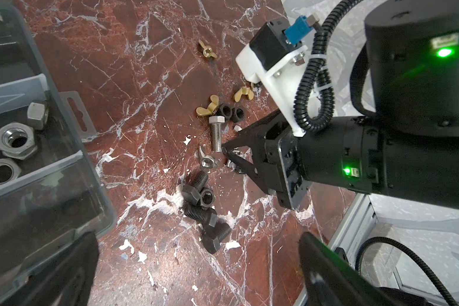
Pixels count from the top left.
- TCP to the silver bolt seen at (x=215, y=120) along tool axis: 20.5 centimeters.
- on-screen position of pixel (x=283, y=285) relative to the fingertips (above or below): Below.
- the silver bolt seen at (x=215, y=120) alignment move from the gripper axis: Right: 2.6 centimeters, then down: 3.0 centimeters.
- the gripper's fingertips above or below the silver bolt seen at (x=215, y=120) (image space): Below.
